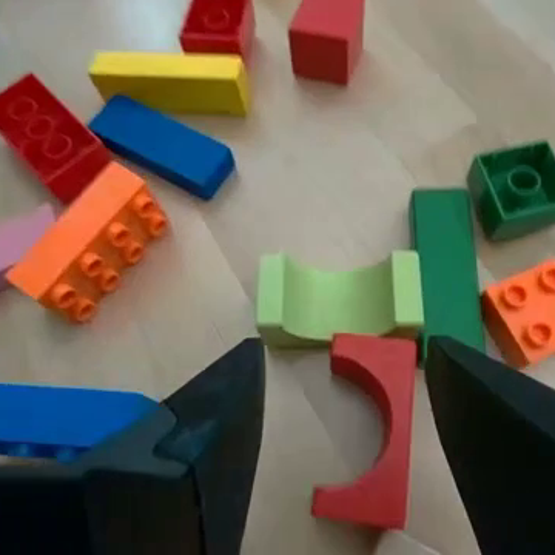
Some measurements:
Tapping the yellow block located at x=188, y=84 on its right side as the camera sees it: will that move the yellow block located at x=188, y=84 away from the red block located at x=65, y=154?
No

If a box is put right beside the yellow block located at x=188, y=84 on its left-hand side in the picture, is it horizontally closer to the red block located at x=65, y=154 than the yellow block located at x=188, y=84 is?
Yes

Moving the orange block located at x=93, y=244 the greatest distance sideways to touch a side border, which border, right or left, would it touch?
Right

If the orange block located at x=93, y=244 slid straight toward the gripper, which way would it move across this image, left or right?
Right

